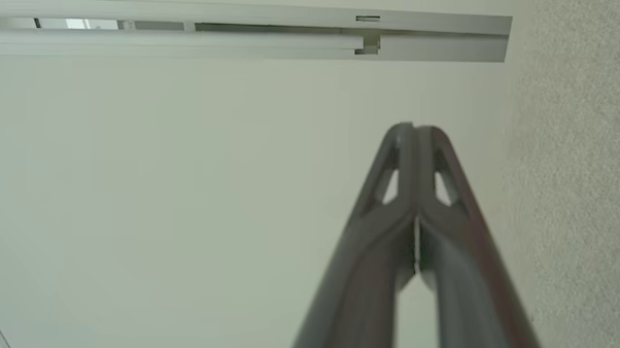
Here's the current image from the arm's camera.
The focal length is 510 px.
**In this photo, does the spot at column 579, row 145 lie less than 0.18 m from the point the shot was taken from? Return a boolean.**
False

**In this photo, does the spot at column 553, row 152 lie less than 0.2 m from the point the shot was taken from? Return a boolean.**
False

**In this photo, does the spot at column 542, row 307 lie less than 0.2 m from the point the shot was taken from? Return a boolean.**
False

